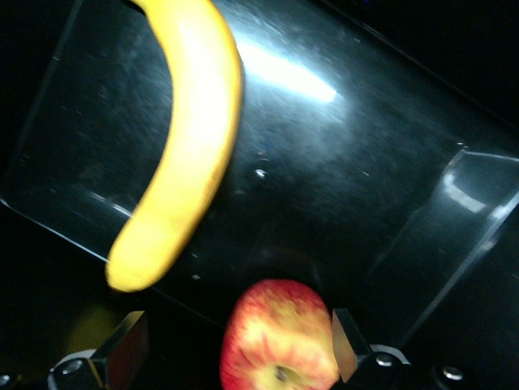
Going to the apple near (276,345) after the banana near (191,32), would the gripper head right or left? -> right
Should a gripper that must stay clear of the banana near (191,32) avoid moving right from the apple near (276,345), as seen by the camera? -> no
